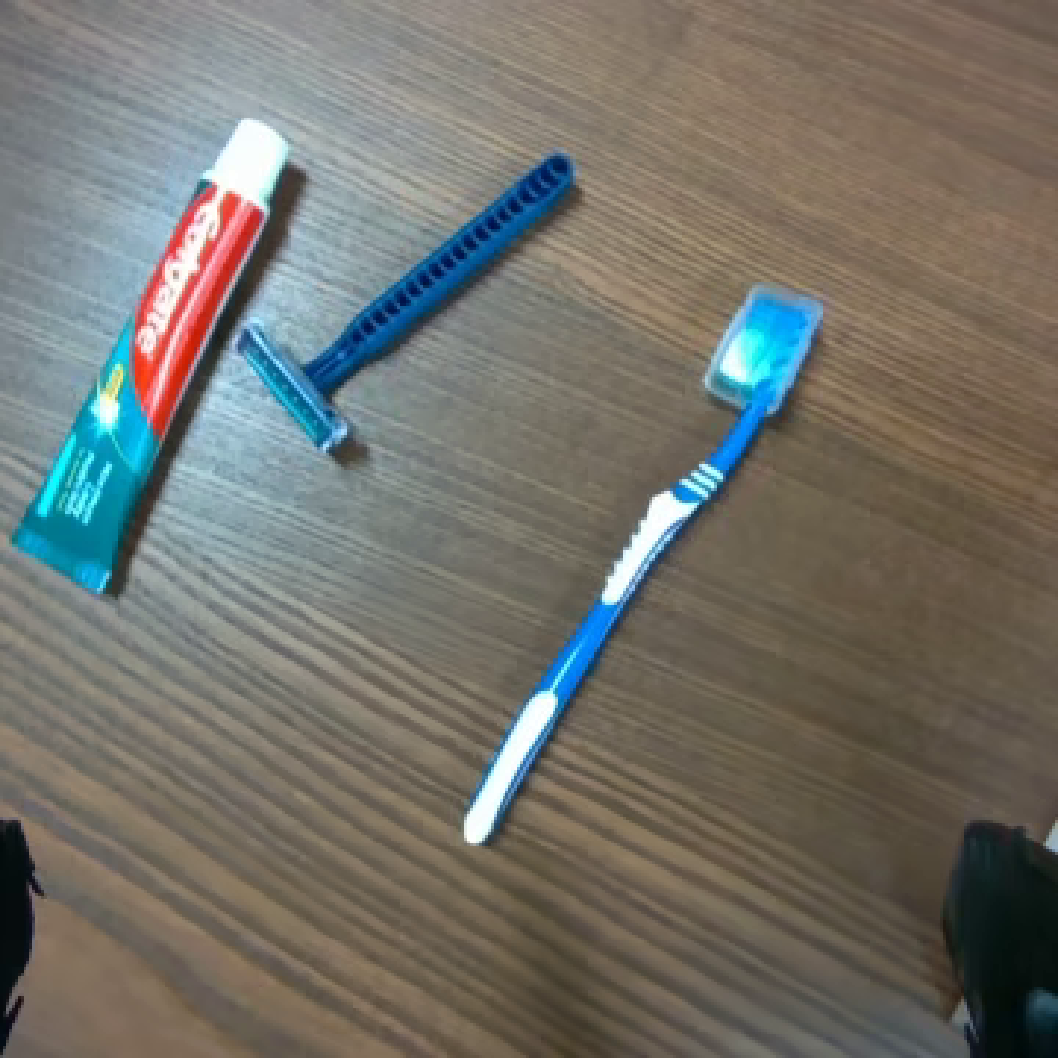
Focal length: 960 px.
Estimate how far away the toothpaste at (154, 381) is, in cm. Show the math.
Physical size ≈ 14.4 cm
Edge pixels: (56, 568), (283, 139)
Apparent size = sqrt((283 - 56)^2 + (568 - 139)^2) = 485 px
Depth = focal length * physical size / apparent size = 960 * 14.4 / 485 = 28.5 cm
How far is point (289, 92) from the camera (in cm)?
29.9
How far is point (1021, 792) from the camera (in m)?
0.281
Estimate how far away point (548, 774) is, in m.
0.283
